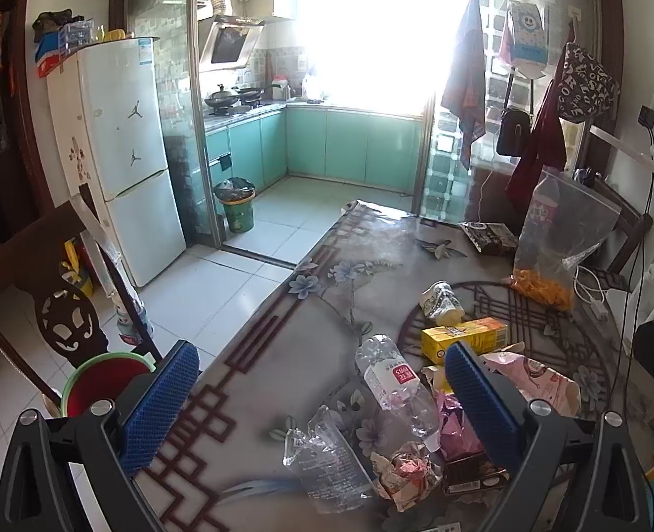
Question: What is the distance between the camera and the bench at (x=272, y=322) in cm? Number only.
Answer: 50

Question: Range to the surface at (x=255, y=35) in cm? Number only.
Answer: 228

Question: is the surface at (x=487, y=212) further away than 60cm from cam
Answer: Yes

